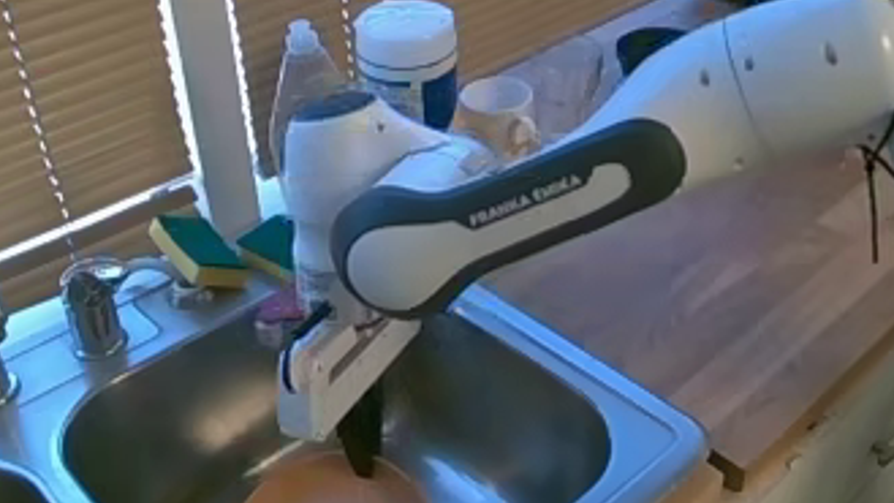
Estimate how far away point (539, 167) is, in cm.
73.2
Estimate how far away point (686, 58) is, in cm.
74.7
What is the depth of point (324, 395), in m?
0.861
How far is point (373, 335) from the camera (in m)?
0.936
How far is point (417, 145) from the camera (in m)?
0.846
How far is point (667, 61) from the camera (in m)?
0.755
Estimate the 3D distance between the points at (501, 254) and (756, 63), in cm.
21.4
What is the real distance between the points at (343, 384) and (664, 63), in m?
0.374
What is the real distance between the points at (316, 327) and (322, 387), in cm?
4.7
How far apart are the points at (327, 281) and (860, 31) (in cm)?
44.5
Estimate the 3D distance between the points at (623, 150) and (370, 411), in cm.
38.5
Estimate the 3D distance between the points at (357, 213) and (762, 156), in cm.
28.4
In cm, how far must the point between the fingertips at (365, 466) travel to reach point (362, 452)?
2.9
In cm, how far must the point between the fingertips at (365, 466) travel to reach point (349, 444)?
3.5
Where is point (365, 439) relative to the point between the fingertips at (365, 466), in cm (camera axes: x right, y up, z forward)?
0.4, 3.3, -2.9
